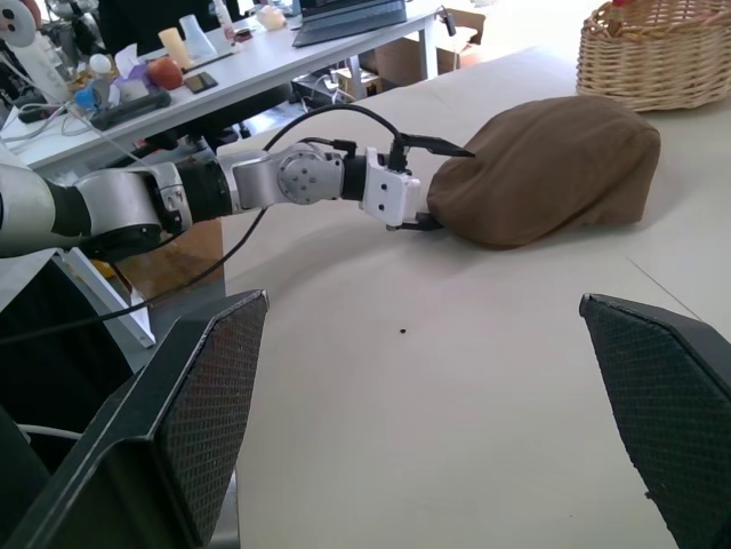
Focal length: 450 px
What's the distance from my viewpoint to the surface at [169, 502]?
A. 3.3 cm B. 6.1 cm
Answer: B
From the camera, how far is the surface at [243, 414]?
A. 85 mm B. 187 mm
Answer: A
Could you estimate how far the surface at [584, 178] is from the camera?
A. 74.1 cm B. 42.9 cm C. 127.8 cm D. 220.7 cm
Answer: B
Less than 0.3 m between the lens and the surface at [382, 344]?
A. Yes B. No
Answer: B
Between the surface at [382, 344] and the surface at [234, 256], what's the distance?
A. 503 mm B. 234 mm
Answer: B
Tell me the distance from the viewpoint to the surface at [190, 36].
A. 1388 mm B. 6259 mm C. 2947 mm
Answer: A
